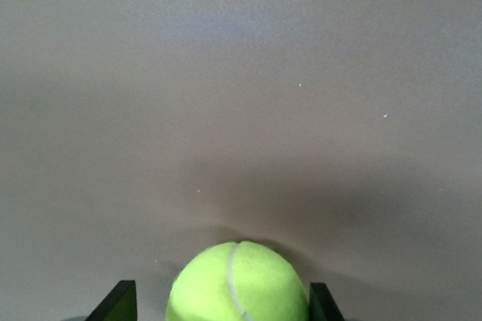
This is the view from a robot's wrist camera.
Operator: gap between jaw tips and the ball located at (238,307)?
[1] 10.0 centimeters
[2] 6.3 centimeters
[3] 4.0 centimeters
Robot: 3
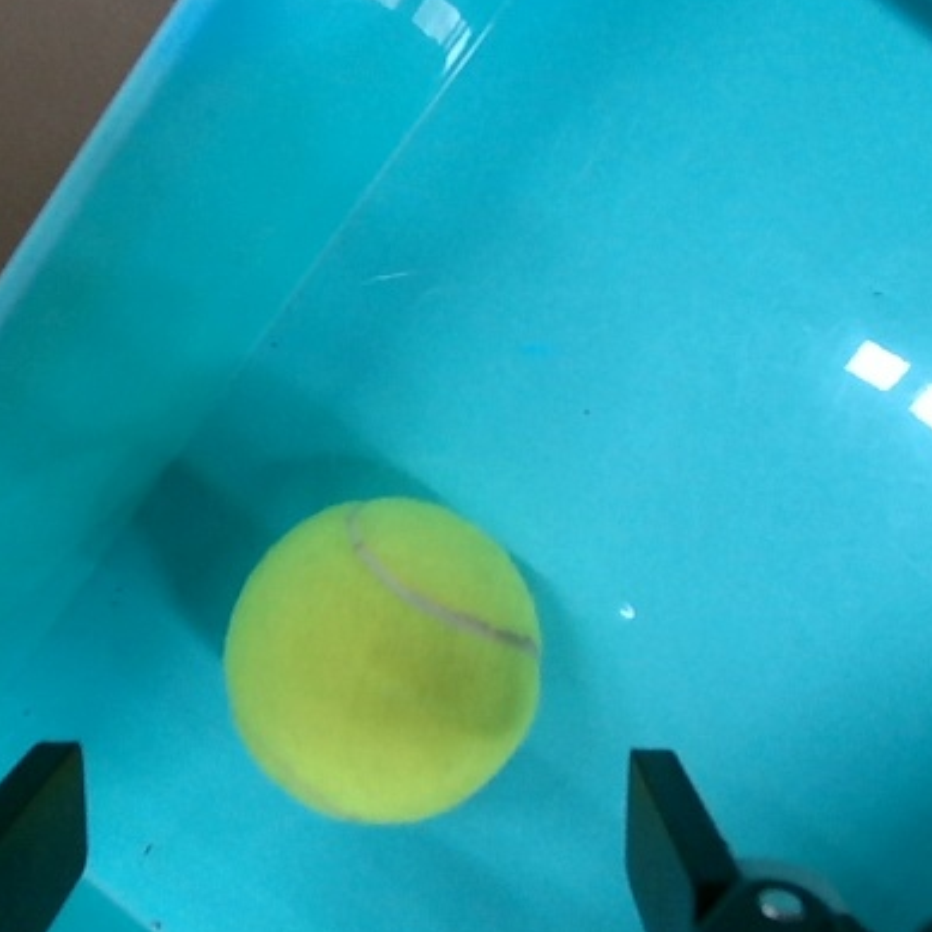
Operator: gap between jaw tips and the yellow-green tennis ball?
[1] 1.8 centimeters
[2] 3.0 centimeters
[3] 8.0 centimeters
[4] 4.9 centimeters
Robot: 2
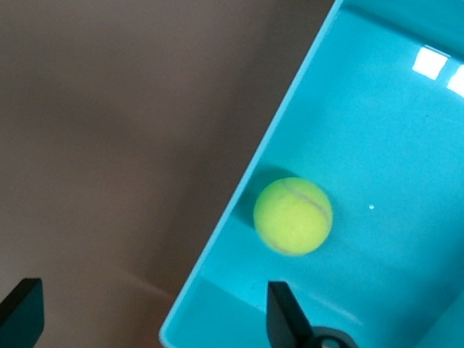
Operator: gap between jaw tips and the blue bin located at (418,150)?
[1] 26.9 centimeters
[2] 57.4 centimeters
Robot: 1
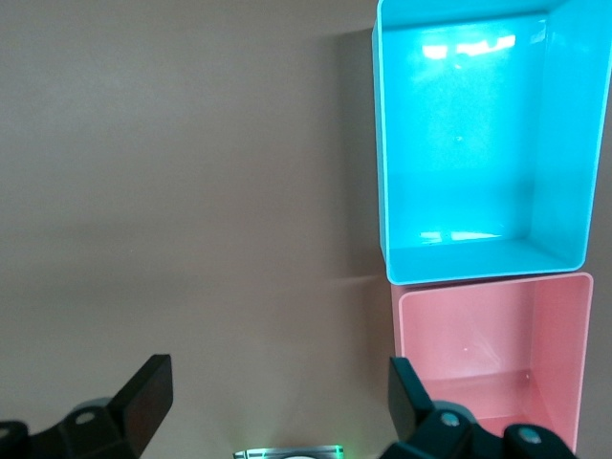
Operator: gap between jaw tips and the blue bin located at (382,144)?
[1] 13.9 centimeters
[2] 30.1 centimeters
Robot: 2
